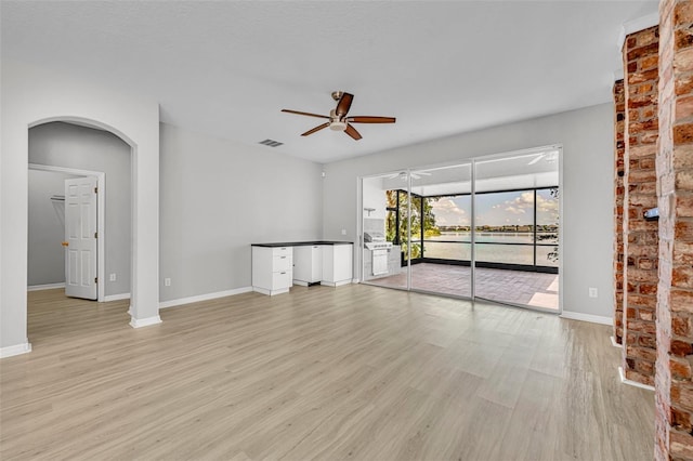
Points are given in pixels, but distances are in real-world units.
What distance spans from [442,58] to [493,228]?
4.66 metres

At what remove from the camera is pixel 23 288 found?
2.81 m

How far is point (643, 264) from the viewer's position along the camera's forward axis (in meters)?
2.14

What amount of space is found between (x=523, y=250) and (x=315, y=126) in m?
5.56

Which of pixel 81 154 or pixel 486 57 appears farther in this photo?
pixel 81 154

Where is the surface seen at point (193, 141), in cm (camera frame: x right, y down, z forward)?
(-247, -144, 471)

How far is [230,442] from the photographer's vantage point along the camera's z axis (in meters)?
1.59

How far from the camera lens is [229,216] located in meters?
5.18

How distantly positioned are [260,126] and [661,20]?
425cm

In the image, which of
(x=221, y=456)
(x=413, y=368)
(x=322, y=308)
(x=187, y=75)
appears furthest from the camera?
(x=322, y=308)

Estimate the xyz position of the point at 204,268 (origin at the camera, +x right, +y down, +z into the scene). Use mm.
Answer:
(-2353, 635, 4824)

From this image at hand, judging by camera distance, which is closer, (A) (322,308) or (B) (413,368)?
(B) (413,368)

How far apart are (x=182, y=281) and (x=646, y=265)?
537cm

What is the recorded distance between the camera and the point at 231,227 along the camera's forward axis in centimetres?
521

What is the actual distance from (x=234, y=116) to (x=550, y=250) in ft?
22.8

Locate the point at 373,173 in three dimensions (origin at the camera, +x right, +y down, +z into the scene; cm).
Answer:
(55, -118, 607)

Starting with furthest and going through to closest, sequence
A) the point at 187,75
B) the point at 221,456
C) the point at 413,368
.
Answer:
the point at 187,75
the point at 413,368
the point at 221,456

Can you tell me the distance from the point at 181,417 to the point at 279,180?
4.77m

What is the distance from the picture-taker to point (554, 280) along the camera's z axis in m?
5.89

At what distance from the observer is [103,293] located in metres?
4.68

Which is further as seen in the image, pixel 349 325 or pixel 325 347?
pixel 349 325

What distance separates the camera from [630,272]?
2184 millimetres

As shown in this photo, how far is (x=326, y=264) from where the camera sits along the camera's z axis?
19.6 feet
